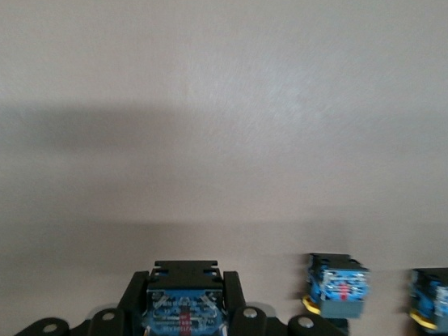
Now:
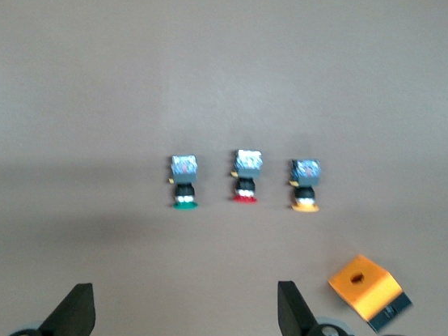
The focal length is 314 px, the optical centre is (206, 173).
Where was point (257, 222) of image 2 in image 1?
out of view
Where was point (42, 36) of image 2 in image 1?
out of view
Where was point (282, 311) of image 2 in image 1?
on the gripper
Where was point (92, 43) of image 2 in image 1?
[27, 47]
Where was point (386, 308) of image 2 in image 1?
out of view
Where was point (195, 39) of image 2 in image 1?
[242, 37]
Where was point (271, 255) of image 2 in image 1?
out of view
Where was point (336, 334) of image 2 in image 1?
on the gripper
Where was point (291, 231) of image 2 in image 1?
out of view
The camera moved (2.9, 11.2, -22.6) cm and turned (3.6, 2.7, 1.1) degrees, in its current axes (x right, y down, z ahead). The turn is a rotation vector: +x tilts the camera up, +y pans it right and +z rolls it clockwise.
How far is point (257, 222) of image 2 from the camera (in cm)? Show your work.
In image 1: out of view, so can't triangulate
Depth by eye ≈ 48.8 cm
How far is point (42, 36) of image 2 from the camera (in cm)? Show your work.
In image 1: out of view, so can't triangulate
Depth by eye ≈ 41.9 cm
